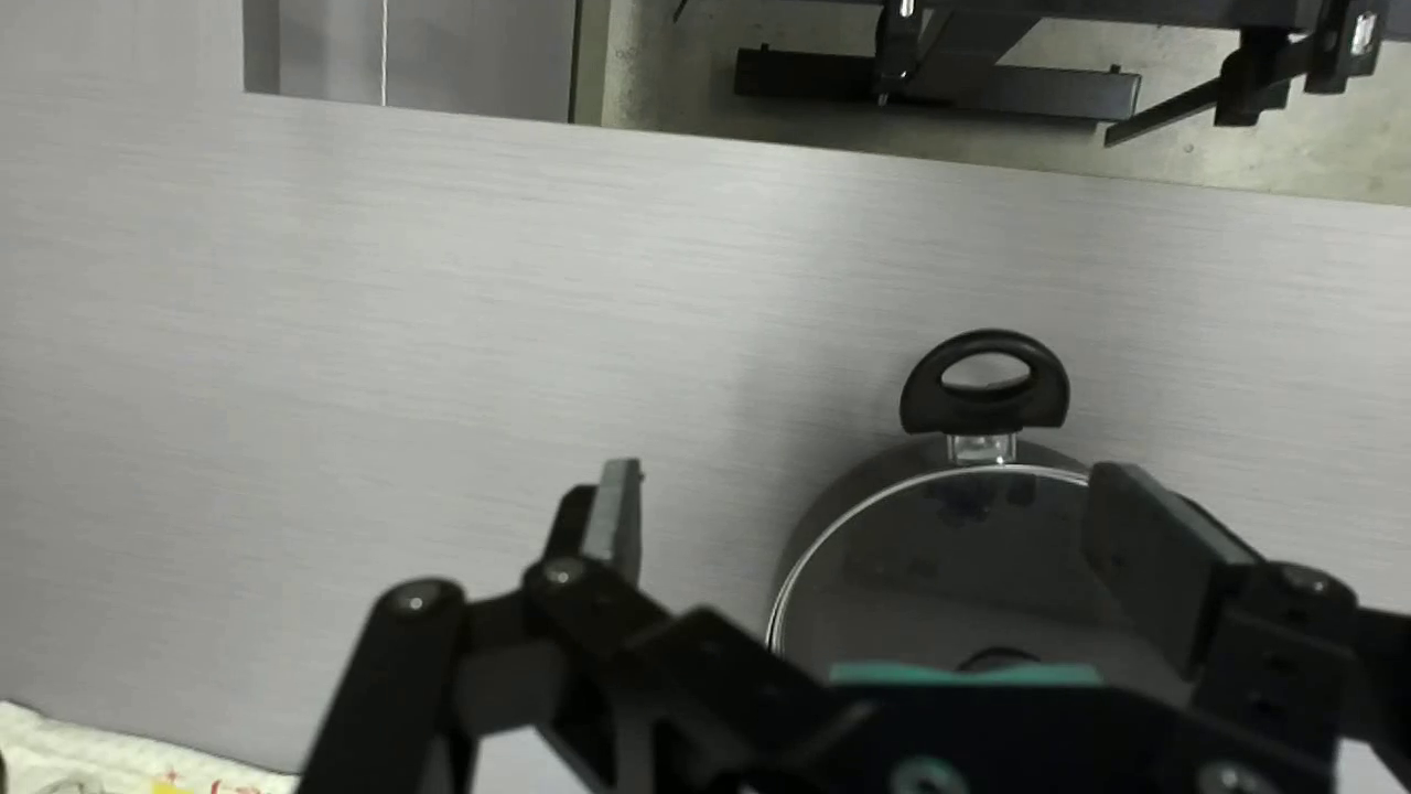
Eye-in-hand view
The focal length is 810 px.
true length of the pot handle (millimetres) ... 82
the pot handle depth value (millimetres) ... 427
the pot handle grasp width (millimetres) ... 55
